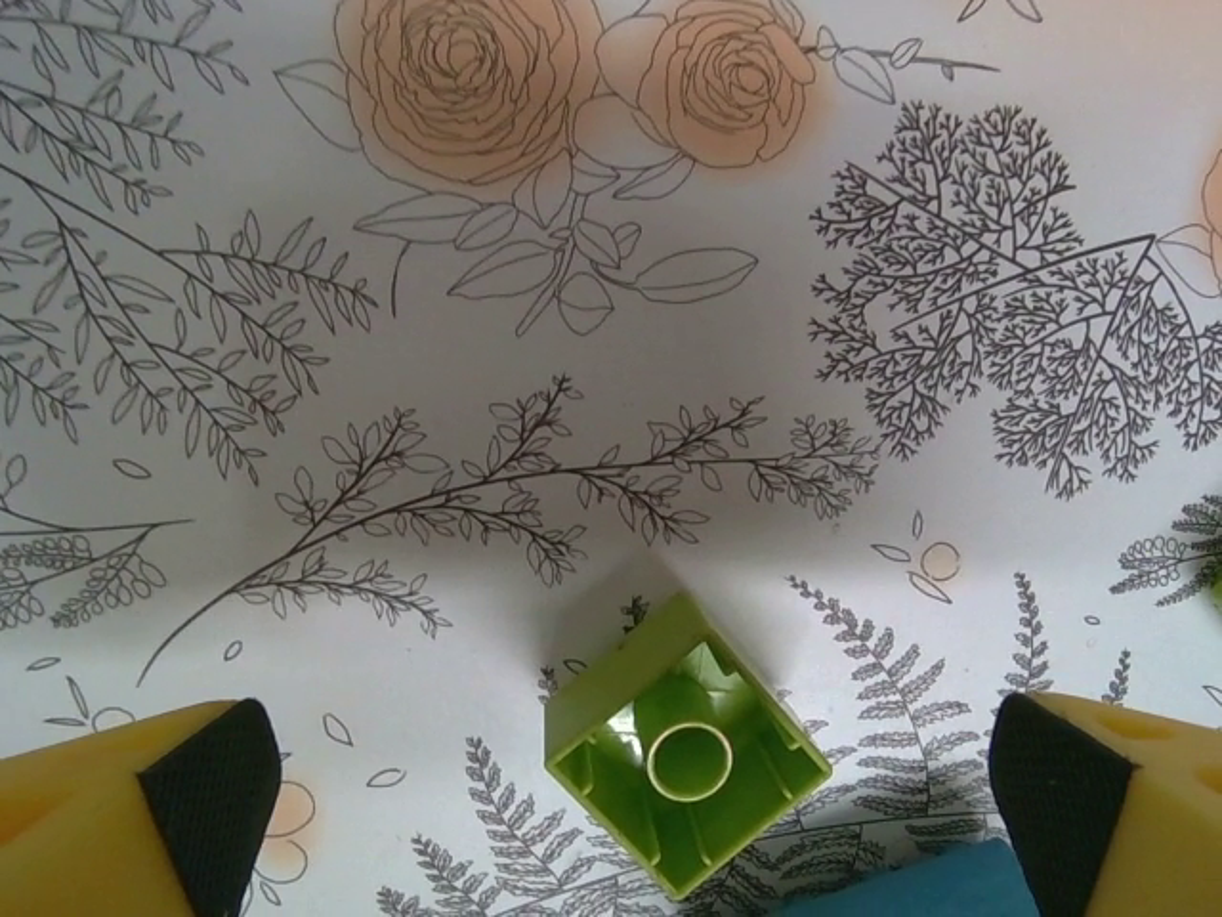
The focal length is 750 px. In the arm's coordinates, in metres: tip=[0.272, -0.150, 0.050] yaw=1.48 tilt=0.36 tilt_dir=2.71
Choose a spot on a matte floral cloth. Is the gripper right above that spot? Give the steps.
Matte floral cloth: at (443, 333)
Going straight down, the gripper lands at: (607, 645)
Gap right in the picture ≈ -0.025 m
Gap up in the picture ≈ 0.051 m
Picture right, in the arm's axes = (cos(yaw), sin(yaw)) = (cos(1.48), sin(1.48)) = (0.091, 0.996)
Picture up, in the arm's axes = (-sin(yaw), cos(yaw)) = (-0.996, 0.091)
Move = gap right × picture right + gap up × picture up = -0.025 × (0.091, 0.996) + 0.051 × (-0.996, 0.091) = (-0.053, -0.020) m
Target = tip + move = (0.272, -0.150) + (-0.053, -0.020) = (0.219, -0.170) m
Distance to move = √((-0.053)² + (-0.020)²) = 0.057 m
Lined up (within 0.02 m)? 0.057 ≥ 0.02, so no
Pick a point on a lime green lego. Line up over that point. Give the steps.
Lime green lego: at (669, 740)
Going straight down, the gripper lands at: (607, 645)
Gap right in the picture ≈ 0.010 m
Gap up in the picture ≈ -0.016 m
Picture right, in the arm's axes = (cos(yaw), sin(yaw)) = (cos(1.48), sin(1.48)) = (0.091, 0.996)
Picture up, in the arm's axes = (-sin(yaw), cos(yaw)) = (-0.996, 0.091)
Move = gap right × picture right + gap up × picture up = 0.010 × (0.091, 0.996) + (-0.016) × (-0.996, 0.091) = (0.017, 0.009) m
Target = tip + move = (0.272, -0.150) + (0.017, 0.009) = (0.289, -0.141) m
Distance to move = √(0.017² + 0.009²) = 0.019 m
Lined up before the move (within 0.02 m)? 0.019 < 0.02, so yes
